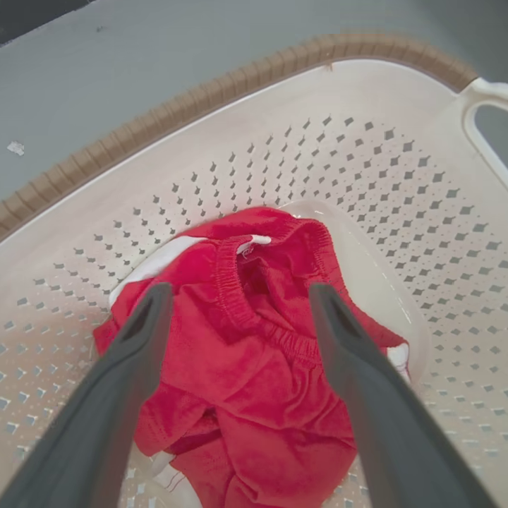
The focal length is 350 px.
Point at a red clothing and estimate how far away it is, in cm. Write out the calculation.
Position in the image: (250, 367)
Opposite edges: (166, 244), (337, 486)
Apparent span = √((337 - 166)² + (486 - 244)²) = 296 px
Physical span ≈ 19.1 cm
Distance = focal length · physical span / apparent span = 350 · 19.1 / 296 = 22.6 cm
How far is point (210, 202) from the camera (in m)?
0.227
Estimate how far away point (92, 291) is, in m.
0.216
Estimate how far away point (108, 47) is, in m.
0.333
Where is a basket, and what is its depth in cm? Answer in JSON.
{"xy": [150, 126], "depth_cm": 14.0}
